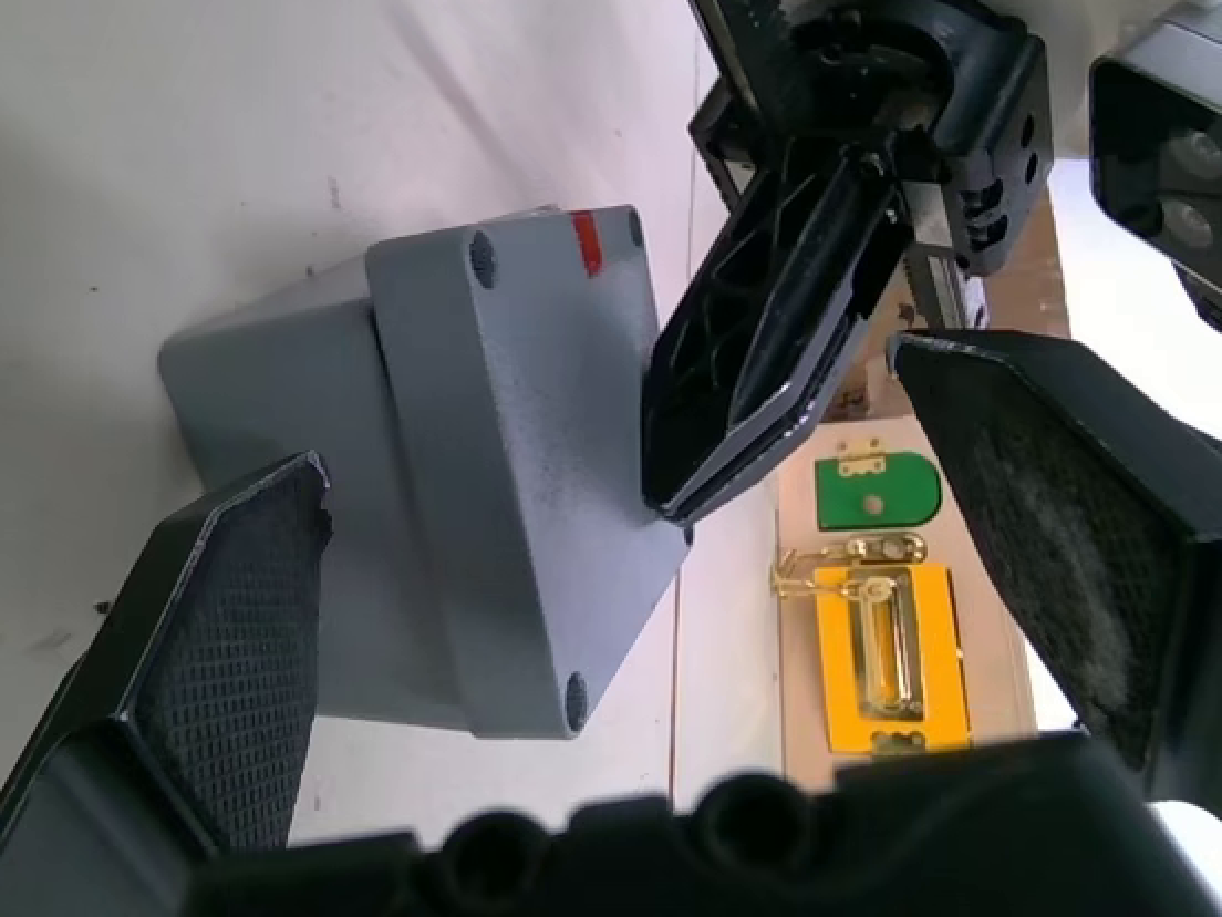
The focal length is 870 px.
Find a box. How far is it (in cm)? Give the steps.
Location: (284, 428)
Edge pixels: (388, 239), (488, 739)
Size in pixels = sqrt((488 - 388)^2 + (739 - 239)^2) = 510 px
Actual size ≈ 6.3 cm
Depth = focal length * actual size / size in pixels = 870 * 6.3 / 510 = 10.7 cm
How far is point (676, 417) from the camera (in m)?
0.138
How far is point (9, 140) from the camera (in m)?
0.103
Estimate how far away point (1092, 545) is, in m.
0.068
